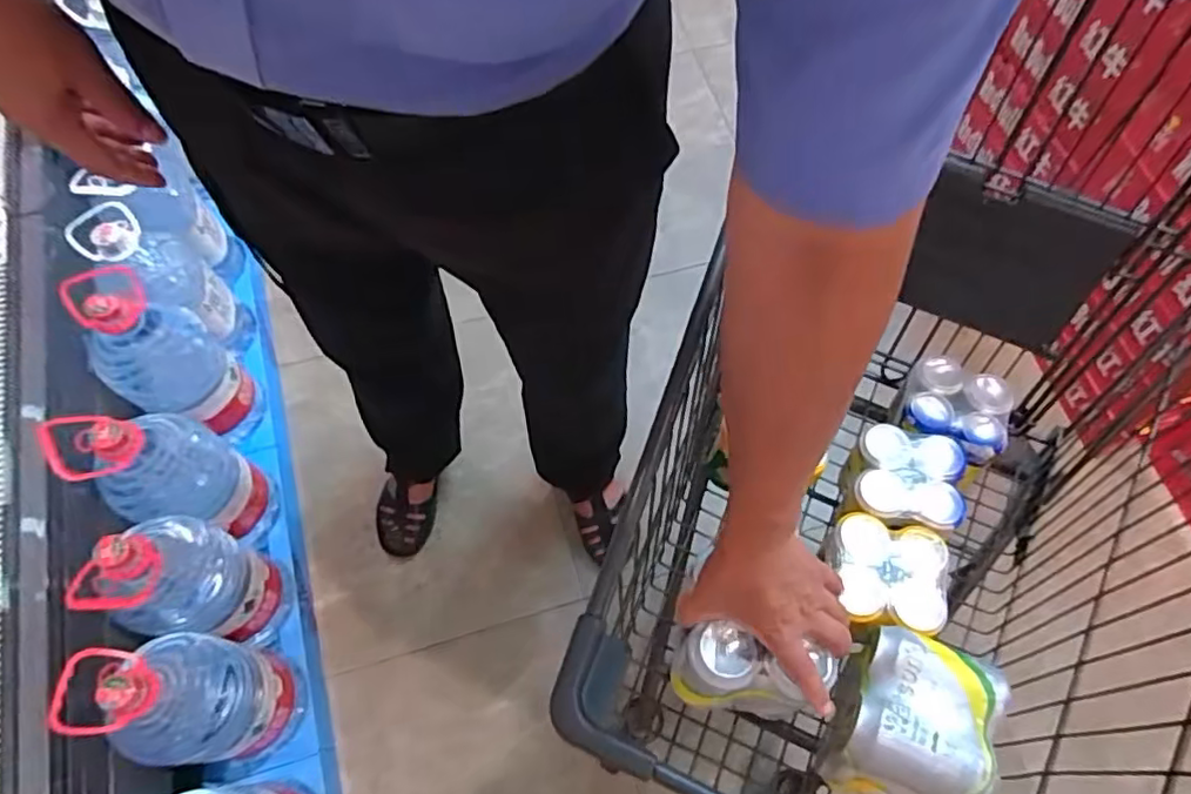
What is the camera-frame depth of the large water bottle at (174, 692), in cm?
85.1
